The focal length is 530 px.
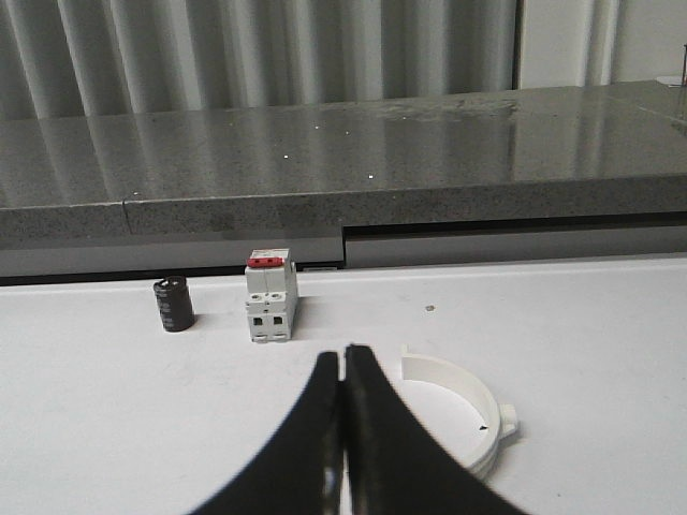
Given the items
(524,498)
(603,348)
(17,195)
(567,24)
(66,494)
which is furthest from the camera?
(567,24)

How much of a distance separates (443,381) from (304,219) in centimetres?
23.7

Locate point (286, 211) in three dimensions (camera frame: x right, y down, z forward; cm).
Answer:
(-5.7, -3.5, 55.9)

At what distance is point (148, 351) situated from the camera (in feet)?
1.56

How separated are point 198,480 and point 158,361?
5.80 inches

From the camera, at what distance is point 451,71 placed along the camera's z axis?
106.9 centimetres

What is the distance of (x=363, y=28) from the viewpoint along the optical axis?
1053 mm

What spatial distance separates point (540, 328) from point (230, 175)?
38.3 centimetres

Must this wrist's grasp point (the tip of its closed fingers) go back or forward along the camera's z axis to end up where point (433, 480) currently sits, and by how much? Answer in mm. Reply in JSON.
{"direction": "back", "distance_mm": 50}

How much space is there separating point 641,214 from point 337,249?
32.6cm

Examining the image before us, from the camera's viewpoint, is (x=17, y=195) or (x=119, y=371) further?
(x=17, y=195)

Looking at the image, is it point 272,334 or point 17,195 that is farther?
point 17,195

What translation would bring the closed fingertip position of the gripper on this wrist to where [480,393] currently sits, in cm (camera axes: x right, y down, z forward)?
(9.7, 7.3, 26.0)

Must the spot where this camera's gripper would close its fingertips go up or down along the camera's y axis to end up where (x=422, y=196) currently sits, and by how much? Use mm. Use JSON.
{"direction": "up", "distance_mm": 82}

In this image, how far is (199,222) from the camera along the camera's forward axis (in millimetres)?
565

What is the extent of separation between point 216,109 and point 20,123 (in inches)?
15.47

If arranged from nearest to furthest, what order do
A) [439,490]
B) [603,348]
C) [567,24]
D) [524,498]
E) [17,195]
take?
[439,490]
[524,498]
[603,348]
[17,195]
[567,24]

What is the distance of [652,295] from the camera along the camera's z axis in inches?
19.92

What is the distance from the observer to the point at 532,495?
313 millimetres

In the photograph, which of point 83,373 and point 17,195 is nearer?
point 83,373

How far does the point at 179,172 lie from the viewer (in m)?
0.66

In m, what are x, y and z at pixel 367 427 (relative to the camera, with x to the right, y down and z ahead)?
(0.004, 0.028, 0.081)

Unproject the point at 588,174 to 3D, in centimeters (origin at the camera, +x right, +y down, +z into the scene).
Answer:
(25.8, -7.3, 55.2)

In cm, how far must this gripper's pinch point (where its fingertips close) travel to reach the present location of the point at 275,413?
29.5

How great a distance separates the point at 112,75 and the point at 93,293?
2.377 ft

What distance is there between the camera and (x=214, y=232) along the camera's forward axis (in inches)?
22.53

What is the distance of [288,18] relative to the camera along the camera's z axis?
1.07m
